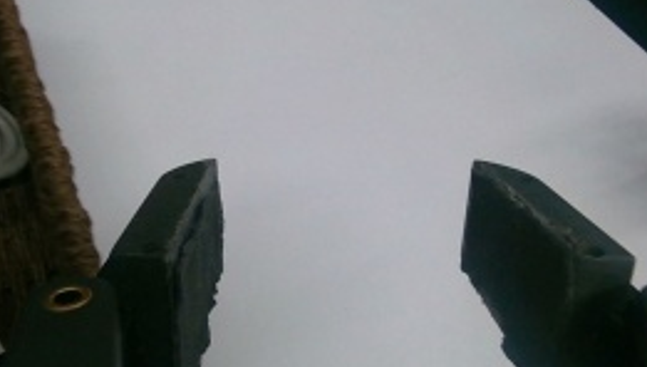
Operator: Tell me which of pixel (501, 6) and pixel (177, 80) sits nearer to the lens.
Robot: pixel (177, 80)
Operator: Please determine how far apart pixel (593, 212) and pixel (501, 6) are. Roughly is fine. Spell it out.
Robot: two hundred thirty-six millimetres
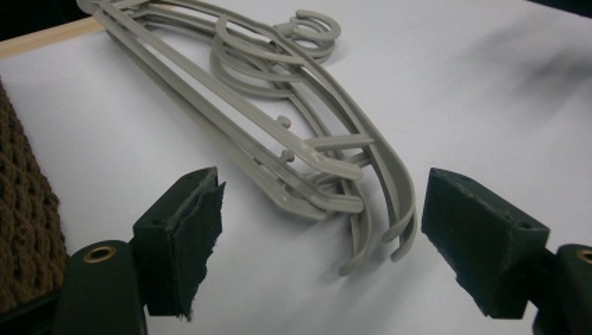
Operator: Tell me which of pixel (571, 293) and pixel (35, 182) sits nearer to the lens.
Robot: pixel (571, 293)
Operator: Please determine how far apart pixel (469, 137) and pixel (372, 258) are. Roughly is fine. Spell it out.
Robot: one hundred forty-eight millimetres
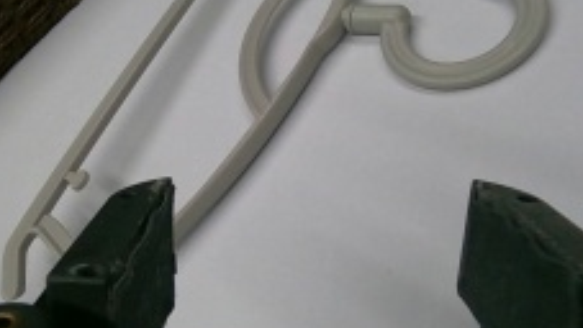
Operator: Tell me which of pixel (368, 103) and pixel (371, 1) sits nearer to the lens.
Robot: pixel (368, 103)
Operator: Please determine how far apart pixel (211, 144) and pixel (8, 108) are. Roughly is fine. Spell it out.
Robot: one hundred eighty-six millimetres
